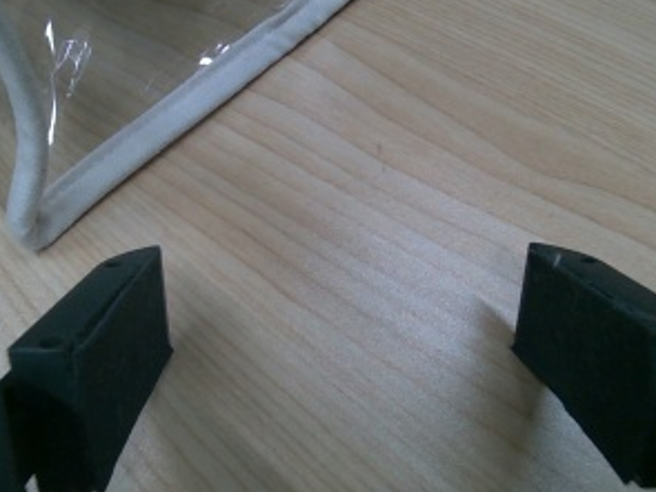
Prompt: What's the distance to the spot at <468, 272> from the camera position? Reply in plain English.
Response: Looking through the camera, the spot at <468, 272> is about 12.6 centimeters away.

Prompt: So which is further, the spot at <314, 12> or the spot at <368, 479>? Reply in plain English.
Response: Comparing how far the spot at <314, 12> and the spot at <368, 479> are from the camera, the farther is the spot at <314, 12>.

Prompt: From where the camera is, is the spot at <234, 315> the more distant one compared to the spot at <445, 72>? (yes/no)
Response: no

